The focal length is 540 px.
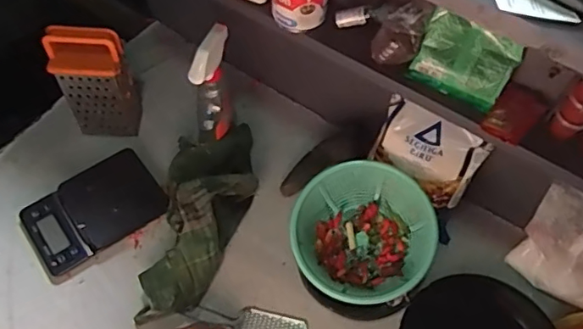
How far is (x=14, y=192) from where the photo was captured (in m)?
0.873

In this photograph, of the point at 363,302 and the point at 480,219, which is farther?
the point at 480,219

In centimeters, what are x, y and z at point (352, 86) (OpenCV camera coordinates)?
(11.7, -14.7, 102.8)

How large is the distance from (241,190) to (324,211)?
13.1cm

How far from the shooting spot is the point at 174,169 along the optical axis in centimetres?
85.6

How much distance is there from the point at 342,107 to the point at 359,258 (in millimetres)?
366

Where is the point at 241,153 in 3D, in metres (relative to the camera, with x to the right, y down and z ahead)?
(-0.081, -0.018, 0.875)

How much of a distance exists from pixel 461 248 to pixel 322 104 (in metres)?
0.387

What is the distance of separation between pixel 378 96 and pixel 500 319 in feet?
1.512

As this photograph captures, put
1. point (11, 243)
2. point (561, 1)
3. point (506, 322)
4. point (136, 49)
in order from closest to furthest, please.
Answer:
point (561, 1) → point (506, 322) → point (11, 243) → point (136, 49)

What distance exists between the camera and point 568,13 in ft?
1.177

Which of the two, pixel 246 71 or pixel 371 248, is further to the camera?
pixel 246 71

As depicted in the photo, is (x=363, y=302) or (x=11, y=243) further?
(x=11, y=243)

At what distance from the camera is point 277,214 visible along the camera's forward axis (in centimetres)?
85.4

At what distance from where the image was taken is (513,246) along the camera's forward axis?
825mm

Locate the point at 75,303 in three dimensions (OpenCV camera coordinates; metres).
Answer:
(-0.308, 0.198, 0.773)

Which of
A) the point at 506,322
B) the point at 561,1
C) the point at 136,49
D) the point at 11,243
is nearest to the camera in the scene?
the point at 561,1

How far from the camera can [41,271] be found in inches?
31.11

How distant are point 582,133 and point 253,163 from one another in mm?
486

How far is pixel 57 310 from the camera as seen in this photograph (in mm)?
765

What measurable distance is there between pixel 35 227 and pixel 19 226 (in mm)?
31

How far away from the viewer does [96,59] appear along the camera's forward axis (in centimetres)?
77.7

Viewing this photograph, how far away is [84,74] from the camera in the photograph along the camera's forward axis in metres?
0.790
